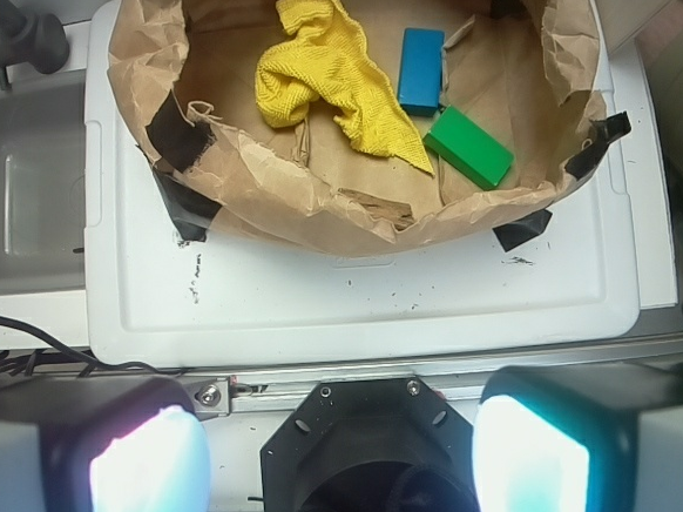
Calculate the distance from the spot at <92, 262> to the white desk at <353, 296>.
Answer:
About 7.5 inches apart.
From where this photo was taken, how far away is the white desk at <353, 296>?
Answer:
It's about 10.6 inches away.
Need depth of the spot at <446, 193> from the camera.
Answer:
Depth: 10.9 inches.
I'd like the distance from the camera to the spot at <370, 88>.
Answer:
About 11.0 inches from the camera.
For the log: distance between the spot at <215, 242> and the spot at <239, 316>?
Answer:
I get 2.2 inches.
